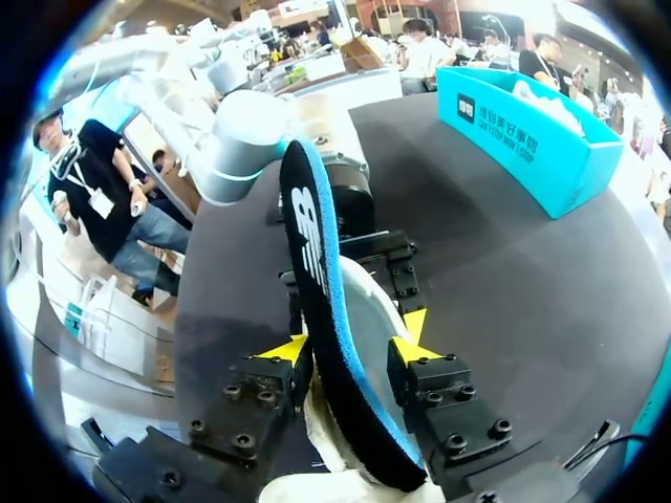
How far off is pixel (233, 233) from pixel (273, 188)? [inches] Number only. 4.8
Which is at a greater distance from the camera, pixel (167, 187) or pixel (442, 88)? pixel (167, 187)
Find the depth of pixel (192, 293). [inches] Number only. 12.3
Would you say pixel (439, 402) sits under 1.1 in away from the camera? Nope
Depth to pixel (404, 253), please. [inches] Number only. 7.7
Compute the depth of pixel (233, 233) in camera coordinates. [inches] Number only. 14.4
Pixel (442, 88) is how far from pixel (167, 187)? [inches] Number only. 56.9
